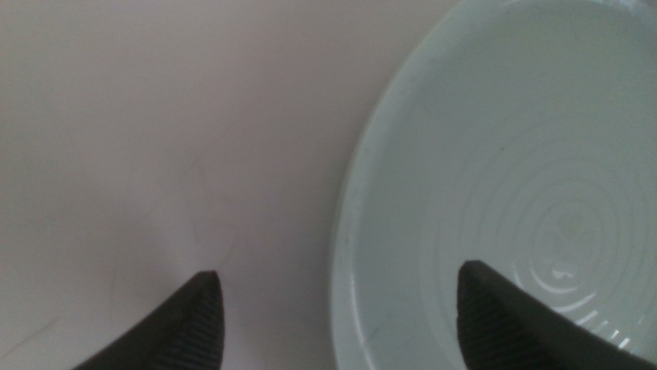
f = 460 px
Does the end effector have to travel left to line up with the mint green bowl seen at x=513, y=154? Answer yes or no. no
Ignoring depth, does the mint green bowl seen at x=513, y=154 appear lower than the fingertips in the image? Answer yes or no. no
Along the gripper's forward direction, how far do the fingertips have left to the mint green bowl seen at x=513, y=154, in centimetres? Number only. 5.1
